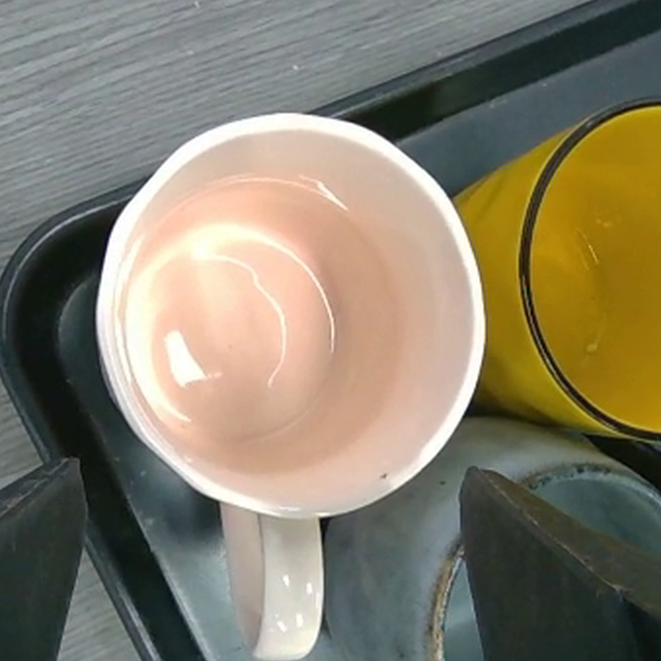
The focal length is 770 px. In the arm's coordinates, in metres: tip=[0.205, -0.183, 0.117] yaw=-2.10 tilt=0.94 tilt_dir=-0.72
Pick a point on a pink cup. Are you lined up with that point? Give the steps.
Pink cup: pixel (291, 311)
Spot straight below the gripper: (246, 470)
Offset right in the picture ≈ 0.028 m
Offset up in the picture ≈ 0.045 m
Picture right, in the arm's axes = (cos(yaw), sin(yaw)) = (cos(-2.10), sin(-2.10)) = (-0.505, -0.863)
Picture up, in the arm's axes = (-sin(yaw), cos(yaw)) = (0.863, -0.505)
Move = offset right × picture right + offset up × picture up = 0.028 × (-0.505, -0.863) + 0.045 × (0.863, -0.505) = (0.025, -0.047) m
Goal = tip + move = (0.205, -0.183) + (0.025, -0.047) = (0.230, -0.230) m
Distance to move = √(0.025² + (-0.047)²) = 0.053 m
Lined up (within 0.02 m)? 0.053 ≥ 0.02, so no
